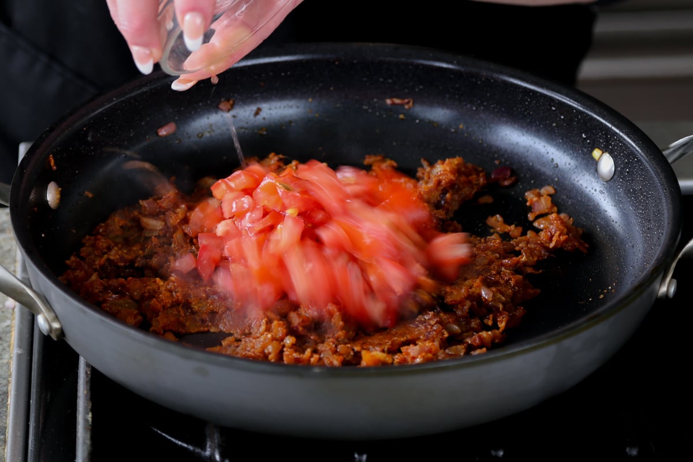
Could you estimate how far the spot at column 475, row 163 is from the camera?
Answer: about 58.3 centimeters
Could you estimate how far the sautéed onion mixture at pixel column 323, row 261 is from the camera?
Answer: about 48.7 centimeters
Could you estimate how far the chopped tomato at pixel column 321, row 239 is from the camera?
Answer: about 49.5 centimeters
